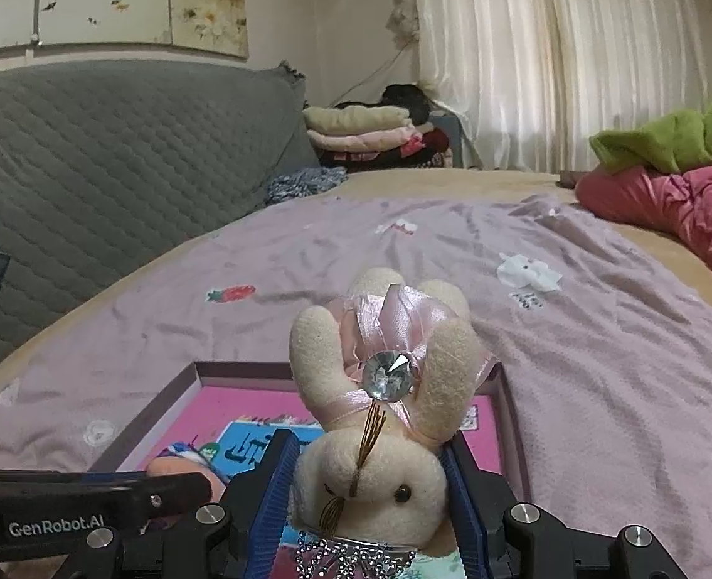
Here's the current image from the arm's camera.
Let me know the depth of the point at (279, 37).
1930 mm.

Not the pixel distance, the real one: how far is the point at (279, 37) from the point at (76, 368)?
2216 mm.

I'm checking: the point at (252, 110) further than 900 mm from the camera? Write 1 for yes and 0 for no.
1

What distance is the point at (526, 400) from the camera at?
284 mm.

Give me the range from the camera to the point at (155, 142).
872 mm.

